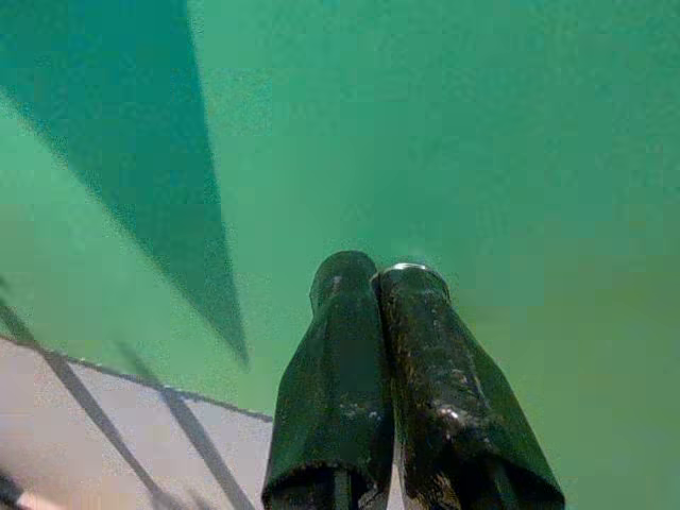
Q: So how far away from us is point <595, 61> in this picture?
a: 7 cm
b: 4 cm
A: a: 7 cm
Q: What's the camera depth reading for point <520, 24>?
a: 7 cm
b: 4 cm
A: a: 7 cm
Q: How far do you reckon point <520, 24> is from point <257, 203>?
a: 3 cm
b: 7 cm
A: b: 7 cm
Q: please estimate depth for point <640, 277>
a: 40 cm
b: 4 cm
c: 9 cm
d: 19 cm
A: c: 9 cm
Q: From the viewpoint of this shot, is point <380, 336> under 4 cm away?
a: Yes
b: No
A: b: No
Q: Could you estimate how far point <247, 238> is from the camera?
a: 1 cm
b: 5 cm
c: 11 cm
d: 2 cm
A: c: 11 cm
